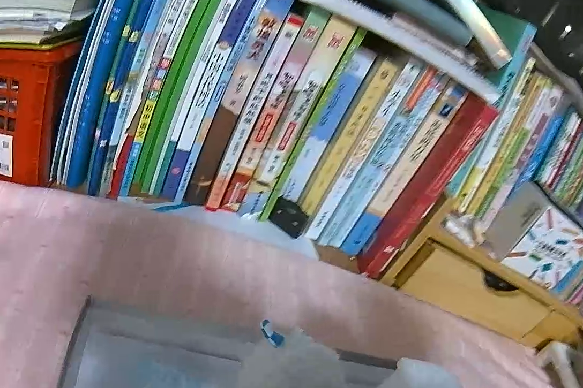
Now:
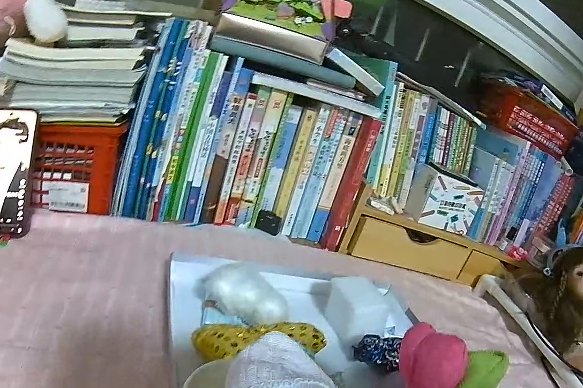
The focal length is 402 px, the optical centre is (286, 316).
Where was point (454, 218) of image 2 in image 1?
[546, 267]
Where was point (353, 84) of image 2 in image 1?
[468, 40]
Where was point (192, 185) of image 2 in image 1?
[177, 148]
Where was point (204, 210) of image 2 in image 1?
[193, 186]
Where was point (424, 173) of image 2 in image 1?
[526, 196]
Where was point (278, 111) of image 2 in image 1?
[337, 52]
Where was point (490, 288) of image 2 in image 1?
[558, 364]
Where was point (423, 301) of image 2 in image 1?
[479, 381]
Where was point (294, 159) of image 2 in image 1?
[347, 133]
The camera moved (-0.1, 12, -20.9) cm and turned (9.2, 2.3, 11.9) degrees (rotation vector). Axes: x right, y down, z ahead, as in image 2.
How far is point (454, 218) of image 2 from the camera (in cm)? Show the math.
In image 1: (546, 267)
Lens distortion: too large to triangulate
Estimated depth ≈ 66.5 cm
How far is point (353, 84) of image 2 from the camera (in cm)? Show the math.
In image 1: (468, 40)
Lens distortion: too large to triangulate
Estimated depth ≈ 51.1 cm
